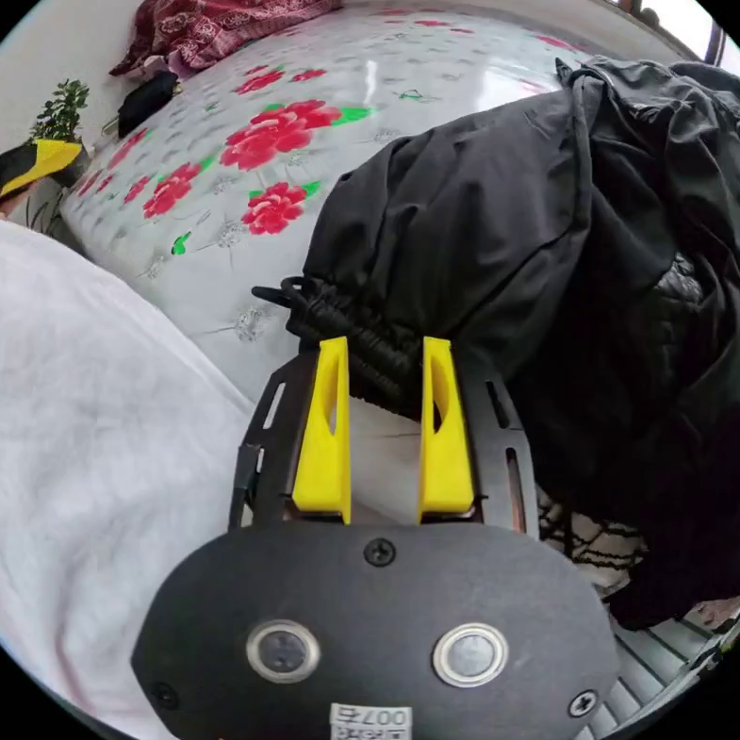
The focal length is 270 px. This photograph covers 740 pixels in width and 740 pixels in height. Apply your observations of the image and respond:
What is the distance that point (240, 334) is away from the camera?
0.724 feet

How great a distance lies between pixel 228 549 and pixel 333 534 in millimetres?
24

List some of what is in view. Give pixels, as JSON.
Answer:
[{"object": "black pants", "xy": [482, 235]}, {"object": "bed", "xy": [199, 282]}, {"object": "crumpled red patterned blanket", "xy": [218, 13]}]

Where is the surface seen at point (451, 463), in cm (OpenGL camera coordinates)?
(2.2, -2.6, -6.9)

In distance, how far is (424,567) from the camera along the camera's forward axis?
0.04 m

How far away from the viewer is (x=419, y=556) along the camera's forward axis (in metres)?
0.04

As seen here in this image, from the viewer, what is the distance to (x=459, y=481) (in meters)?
0.07

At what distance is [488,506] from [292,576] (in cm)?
4.8

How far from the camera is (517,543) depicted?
45 millimetres

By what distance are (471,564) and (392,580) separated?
16 millimetres

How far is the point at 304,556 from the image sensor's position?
0.151 ft

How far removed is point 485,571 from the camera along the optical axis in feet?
0.14

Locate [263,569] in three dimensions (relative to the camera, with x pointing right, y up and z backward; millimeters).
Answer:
(-21, -41, -43)

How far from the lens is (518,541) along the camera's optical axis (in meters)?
0.04

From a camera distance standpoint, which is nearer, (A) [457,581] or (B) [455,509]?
(A) [457,581]
